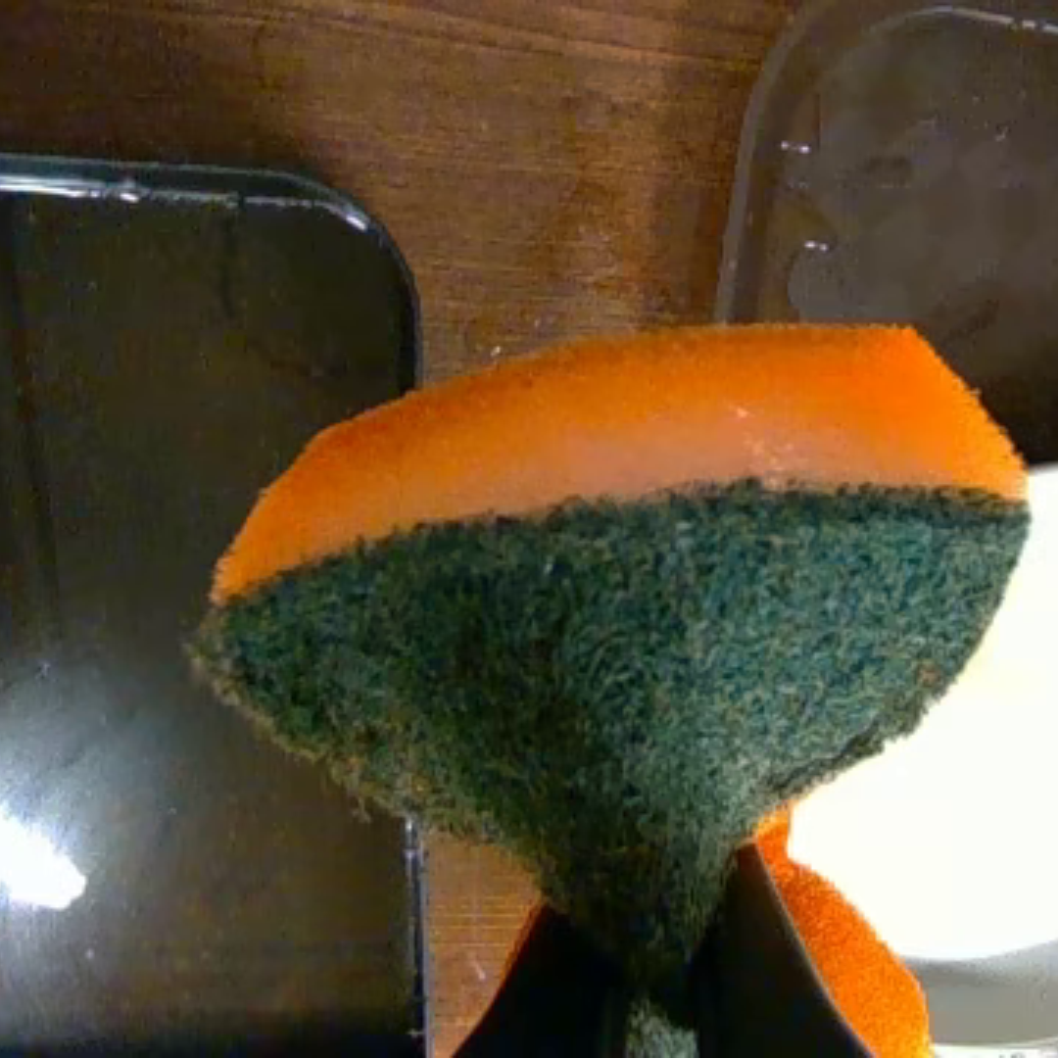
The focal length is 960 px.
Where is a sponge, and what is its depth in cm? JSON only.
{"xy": [606, 586], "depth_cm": 6.6}
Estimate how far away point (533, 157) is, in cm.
20.8
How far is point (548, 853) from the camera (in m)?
0.08
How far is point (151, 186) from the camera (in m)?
0.20
